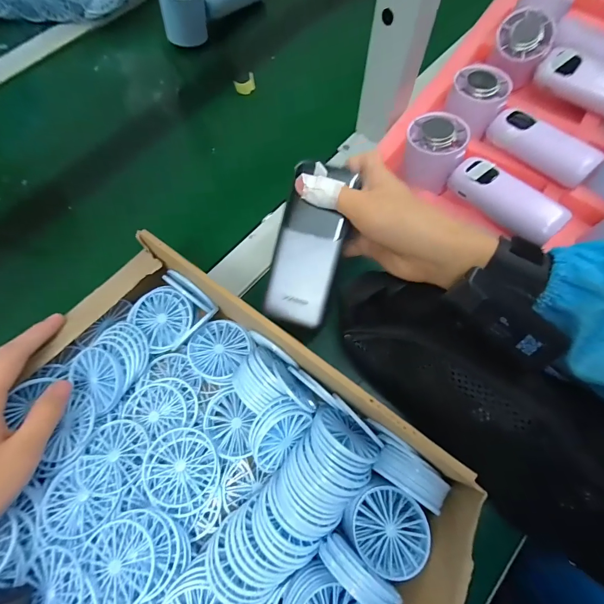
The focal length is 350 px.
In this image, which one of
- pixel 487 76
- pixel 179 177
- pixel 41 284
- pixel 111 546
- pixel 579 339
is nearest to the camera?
pixel 579 339

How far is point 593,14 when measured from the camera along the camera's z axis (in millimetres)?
453

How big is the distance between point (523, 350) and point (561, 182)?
208 mm

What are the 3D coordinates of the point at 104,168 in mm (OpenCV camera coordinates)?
(-267, -181, 468)

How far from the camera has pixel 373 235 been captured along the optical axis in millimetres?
256

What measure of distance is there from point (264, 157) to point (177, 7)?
0.23 m

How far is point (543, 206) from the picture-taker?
28.8cm

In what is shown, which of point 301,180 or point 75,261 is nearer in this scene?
point 301,180

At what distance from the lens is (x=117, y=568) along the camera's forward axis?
22.0 cm

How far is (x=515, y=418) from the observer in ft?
0.71

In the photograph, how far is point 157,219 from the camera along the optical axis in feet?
1.80

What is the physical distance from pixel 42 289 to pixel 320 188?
457mm

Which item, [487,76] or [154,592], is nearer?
[154,592]

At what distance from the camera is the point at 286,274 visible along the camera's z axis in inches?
10.99

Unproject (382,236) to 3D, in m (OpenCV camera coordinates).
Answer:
(0.059, -0.049, 0.255)

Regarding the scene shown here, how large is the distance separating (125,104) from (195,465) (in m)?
0.72

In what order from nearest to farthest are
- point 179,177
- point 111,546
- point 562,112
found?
point 111,546 < point 562,112 < point 179,177

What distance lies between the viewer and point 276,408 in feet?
0.83

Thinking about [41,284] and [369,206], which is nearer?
[369,206]

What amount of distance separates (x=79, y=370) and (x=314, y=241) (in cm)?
21.9

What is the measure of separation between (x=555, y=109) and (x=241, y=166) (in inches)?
17.56

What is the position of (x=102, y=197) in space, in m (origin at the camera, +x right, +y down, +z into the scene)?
(-0.278, -0.146, 0.484)

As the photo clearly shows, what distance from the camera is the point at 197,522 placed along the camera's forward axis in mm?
246
